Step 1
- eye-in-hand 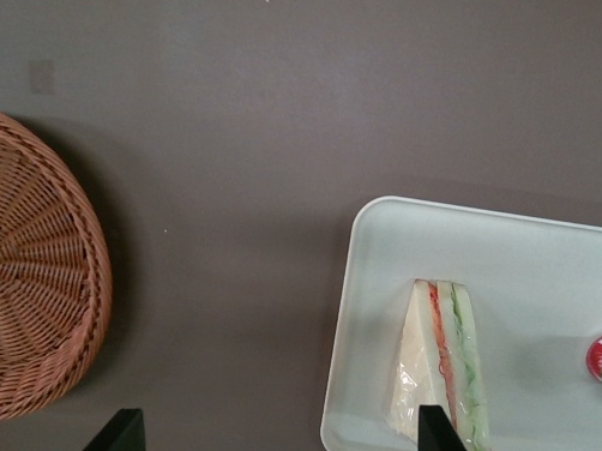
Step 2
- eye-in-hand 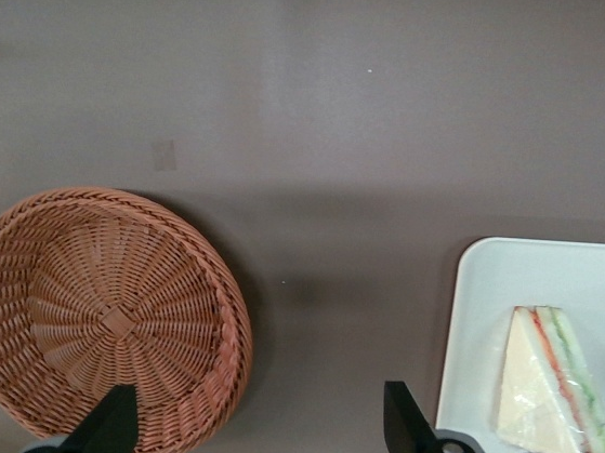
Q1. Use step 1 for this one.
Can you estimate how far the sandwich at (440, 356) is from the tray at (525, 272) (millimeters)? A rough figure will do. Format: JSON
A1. {"answer_mm": 115}

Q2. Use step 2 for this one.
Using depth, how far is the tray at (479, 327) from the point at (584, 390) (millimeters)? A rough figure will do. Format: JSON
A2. {"answer_mm": 99}

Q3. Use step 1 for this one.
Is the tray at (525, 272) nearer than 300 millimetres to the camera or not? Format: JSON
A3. {"answer": false}

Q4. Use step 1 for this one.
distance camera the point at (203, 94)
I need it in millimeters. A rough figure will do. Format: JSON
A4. {"answer_mm": 416}

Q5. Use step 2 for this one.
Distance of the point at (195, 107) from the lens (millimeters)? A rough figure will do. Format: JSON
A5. {"answer_mm": 408}

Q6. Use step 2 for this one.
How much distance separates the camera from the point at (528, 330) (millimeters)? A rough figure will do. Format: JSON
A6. {"answer_mm": 403}

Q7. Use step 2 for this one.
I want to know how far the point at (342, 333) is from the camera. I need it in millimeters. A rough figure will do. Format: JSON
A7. {"answer_mm": 444}

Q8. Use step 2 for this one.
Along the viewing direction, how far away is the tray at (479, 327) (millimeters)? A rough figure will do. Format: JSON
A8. {"answer_mm": 431}

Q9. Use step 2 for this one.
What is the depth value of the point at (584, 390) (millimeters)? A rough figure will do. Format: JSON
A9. {"answer_mm": 372}

